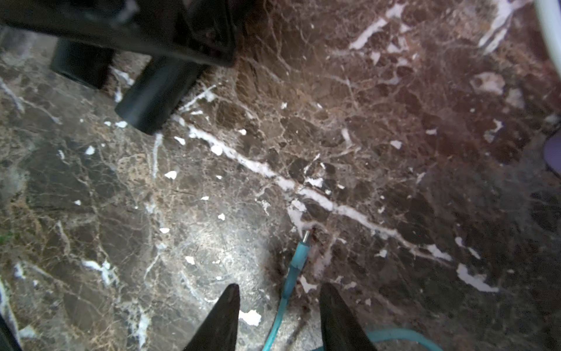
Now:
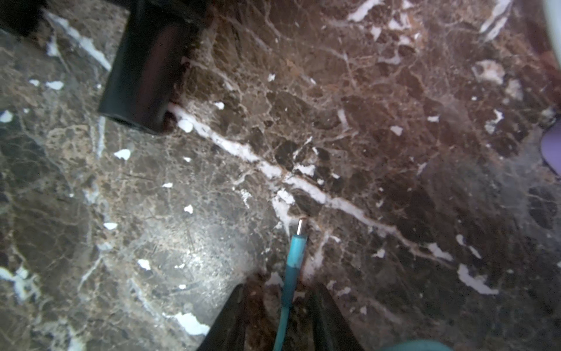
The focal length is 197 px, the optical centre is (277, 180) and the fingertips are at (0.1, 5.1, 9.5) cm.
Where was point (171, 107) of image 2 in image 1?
[205, 136]
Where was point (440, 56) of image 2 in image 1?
[438, 73]
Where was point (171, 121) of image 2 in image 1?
[205, 147]
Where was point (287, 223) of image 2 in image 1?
[301, 227]
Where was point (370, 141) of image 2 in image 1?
[372, 155]
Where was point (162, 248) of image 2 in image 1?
[202, 247]
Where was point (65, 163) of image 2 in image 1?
[130, 183]
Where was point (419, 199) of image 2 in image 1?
[419, 205]
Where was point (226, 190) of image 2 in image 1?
[250, 201]
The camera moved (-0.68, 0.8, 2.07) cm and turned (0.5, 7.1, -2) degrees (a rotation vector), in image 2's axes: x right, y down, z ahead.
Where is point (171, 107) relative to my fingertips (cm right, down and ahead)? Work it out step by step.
Same point in image 1: (205, 136)
Lens distortion: small
With the camera's turn undone = (205, 136) rotated by (-0.5, -7.1, 2) degrees = (178, 132)
Parallax in y = 132 − 107 = 25 px
Pixels from centre = 132 − 180 = -48 px
Depth = (focal length × move down − pixels from centre × move ahead) ÷ parallax = (197 × 0.8 − (-48) × 2.07) ÷ 25 = (157.6 − (-99.36)) ÷ 25 = 256.96 ÷ 25 = 10.3 cm
Right of the camera ≈ -5.6 cm
Down from the camera ≈ -3.6 cm
From the fingertips = (right, down, depth) − fingertips = (-5.6, -3.6, 10.3) − (0.1, 5.1, 9.5) = (-5.7, -8.7, 0.8) cm
Between the fingers? no
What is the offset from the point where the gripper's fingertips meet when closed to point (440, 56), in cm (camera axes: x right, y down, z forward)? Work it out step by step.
Same point in image 1: (438, 73)
Lens distortion: small
With the camera's turn undone = (438, 73) rotated by (-0.5, -7.1, 2) degrees = (403, 89)
Parallax in x = 403 − 440 = -37 px
Pixels from centre = 403 − 277 = 126 px
Depth = (focal length × move right − pixels from centre × move ahead) ÷ parallax = (197 × (-0.68) − 126 × 2.07) ÷ (-37) = (-133.96 − 260.82) ÷ (-37) = -394.78 ÷ (-37) = 10.7 cm
Right of the camera ≈ 8.9 cm
Down from the camera ≈ -6.3 cm
From the fingertips = (right, down, depth) − fingertips = (8.9, -6.3, 10.7) − (0.1, 5.1, 9.5) = (8.8, -11.4, 1.2) cm
Between the fingers? no
